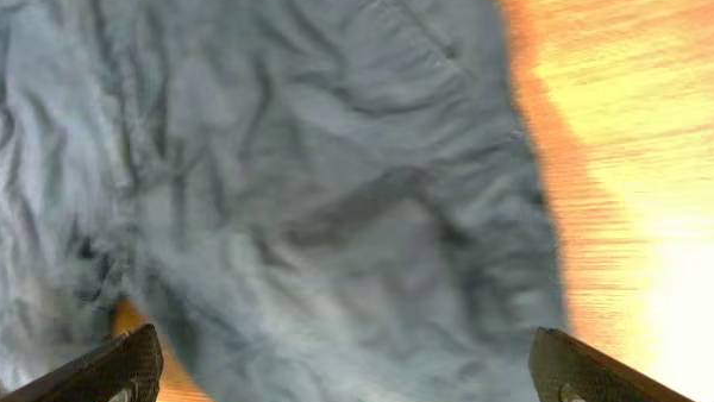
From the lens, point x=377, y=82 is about 0.219 meters away.
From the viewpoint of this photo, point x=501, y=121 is 0.202 meters away.
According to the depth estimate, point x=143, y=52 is 0.270 meters from the camera.
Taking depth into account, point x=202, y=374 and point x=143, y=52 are 0.246 meters apart.
